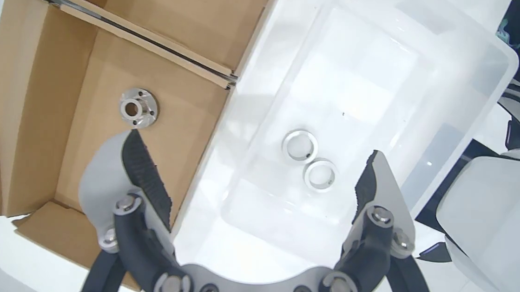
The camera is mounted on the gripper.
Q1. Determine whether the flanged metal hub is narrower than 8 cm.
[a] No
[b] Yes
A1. b

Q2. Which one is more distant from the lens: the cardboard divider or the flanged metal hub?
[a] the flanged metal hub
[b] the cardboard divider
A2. a

